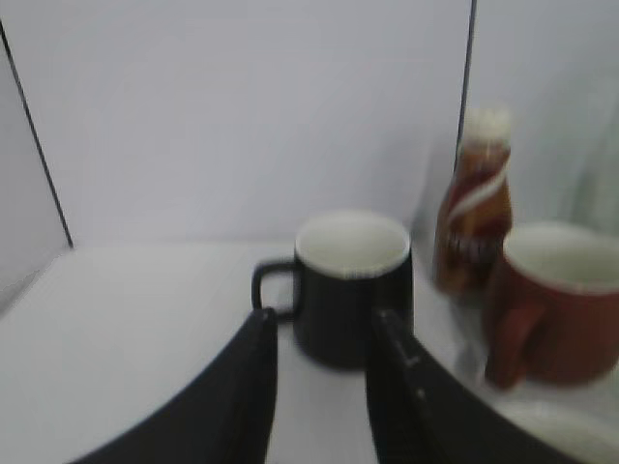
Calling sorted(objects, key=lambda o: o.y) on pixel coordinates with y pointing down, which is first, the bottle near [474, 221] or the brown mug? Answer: The bottle
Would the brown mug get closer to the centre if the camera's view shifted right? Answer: Yes
